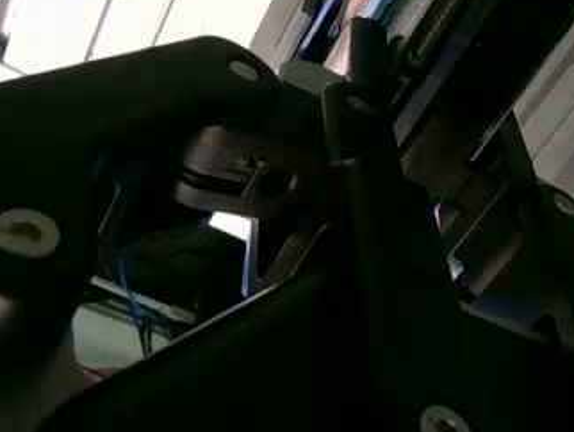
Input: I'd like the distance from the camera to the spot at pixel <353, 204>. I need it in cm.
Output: 9.1
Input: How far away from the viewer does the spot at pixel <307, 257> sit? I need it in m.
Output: 0.102
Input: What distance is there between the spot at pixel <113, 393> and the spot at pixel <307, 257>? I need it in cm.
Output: 4.0
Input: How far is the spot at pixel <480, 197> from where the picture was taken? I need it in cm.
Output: 13.2
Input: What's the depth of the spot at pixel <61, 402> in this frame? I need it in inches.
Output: 2.9
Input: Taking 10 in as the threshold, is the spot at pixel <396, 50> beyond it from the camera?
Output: no
